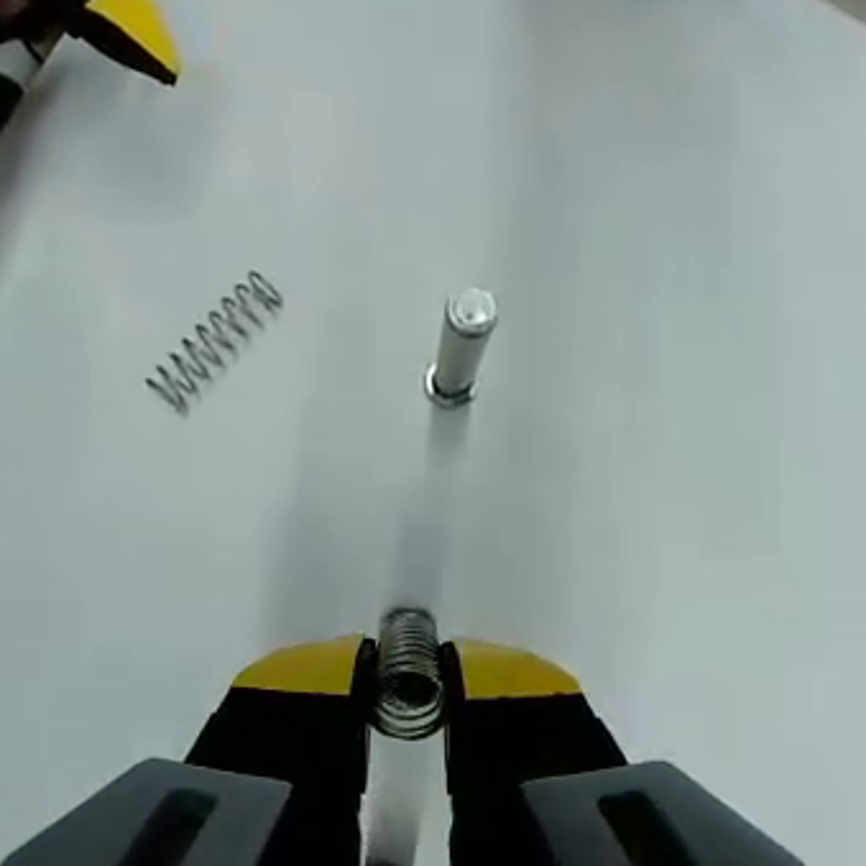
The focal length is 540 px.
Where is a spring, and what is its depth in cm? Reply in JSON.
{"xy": [254, 305], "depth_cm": 18.1}
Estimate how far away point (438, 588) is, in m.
0.158
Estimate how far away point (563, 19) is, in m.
0.222
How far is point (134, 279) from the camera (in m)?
0.185
